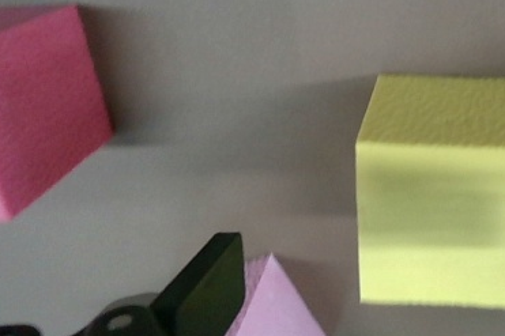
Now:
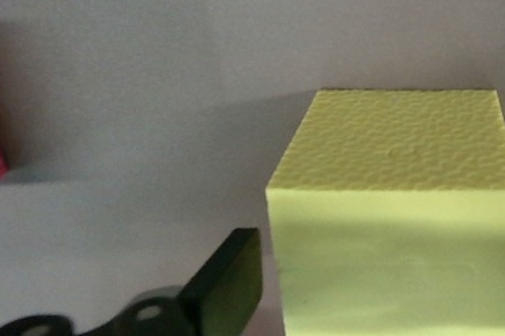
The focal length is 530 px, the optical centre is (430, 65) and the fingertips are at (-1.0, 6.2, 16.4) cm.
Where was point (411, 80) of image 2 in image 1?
[456, 68]
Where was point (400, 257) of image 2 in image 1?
[455, 200]
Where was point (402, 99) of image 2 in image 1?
[449, 83]
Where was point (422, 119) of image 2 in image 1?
[468, 97]
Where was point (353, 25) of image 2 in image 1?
[410, 20]
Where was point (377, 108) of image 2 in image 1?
[431, 88]
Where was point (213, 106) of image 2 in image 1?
[290, 85]
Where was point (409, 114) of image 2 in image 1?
[457, 94]
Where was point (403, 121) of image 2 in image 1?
[453, 99]
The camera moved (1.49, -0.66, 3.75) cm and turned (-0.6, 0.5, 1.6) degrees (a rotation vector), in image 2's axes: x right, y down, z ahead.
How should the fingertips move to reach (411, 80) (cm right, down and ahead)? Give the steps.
Match in image 1: (456, 68)
Lens distortion: small
Corrected for the turn = (456, 68) rotated by (0.6, -0.5, -1.6) degrees = (451, 62)
Shift in x = 451 - 411 = 40 px
Pixels from centre = 451 - 430 = 21 px
Depth = (focal length * move right - pixels from centre * move ahead) / shift = (530 * 1.49 - 21 * 3.75) / 40 = (789.7 - 78.75) / 40 = 710.95 / 40 = 17.8 cm
Right of the camera = (x - centre x) * depth / focal length = (411 - 430) * 17.8 / 530 = -0.6 cm
Down from the camera = (y - centre y) * depth / focal length = (80 - 65) * 17.8 / 530 = 0.5 cm
From the fingertips = (right, down, depth) - fingertips = (-0.6, 0.5, 17.8) - (-1.0, 6.2, 16.4) = (0.4, -5.7, 1.4) cm
Is that point where the fingertips would close? no
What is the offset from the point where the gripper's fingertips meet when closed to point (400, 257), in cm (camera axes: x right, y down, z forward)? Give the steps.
Match in image 1: (455, 200)
Lens distortion: small
Corrected for the turn = (455, 200) rotated by (0.6, -0.5, -1.6) degrees = (454, 193)
Shift in y = 193 - 257 = -64 px
Pixels from centre = 193 - 65 = 128 px
Depth = (focal length * move down - pixels from centre * move ahead) / shift = (530 * (-0.66) - 128 * 3.75) / (-64) = (-349.8 - 480) / (-64) = -829.8 / (-64) = 13.0 cm
Right of the camera = (x - centre x) * depth / focal length = (400 - 430) * 13.0 / 530 = -0.7 cm
Down from the camera = (y - centre y) * depth / focal length = (257 - 65) * 13.0 / 530 = 4.7 cm
From the fingertips = (right, down, depth) - fingertips = (-0.7, 4.7, 13.0) - (-1.0, 6.2, 16.4) = (0.3, -1.5, -3.4) cm
Is that point where the fingertips would close? maybe
